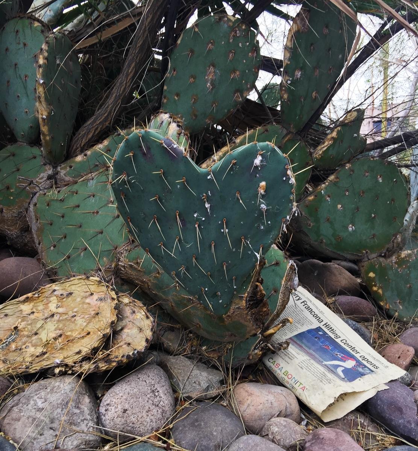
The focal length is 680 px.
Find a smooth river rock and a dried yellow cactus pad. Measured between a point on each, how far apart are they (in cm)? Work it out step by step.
Smooth river rock: pixel (264, 404), depth ≈ 108.9 cm
Dried yellow cactus pad: pixel (122, 337), depth ≈ 110.1 cm
Difference across the image ≈ 25.1 cm
Depth difference = 110.1 - 108.9 = 1.2 cm
Total distance = √(difference across the image² + depth difference²) = √(25.1² + 1.2²) = 25.1 cm
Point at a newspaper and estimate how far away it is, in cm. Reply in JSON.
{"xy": [326, 360], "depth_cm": 122.3}
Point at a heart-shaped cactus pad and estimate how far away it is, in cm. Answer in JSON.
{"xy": [202, 211], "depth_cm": 101.6}
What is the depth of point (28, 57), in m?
1.45
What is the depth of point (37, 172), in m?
1.43
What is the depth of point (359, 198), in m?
1.49
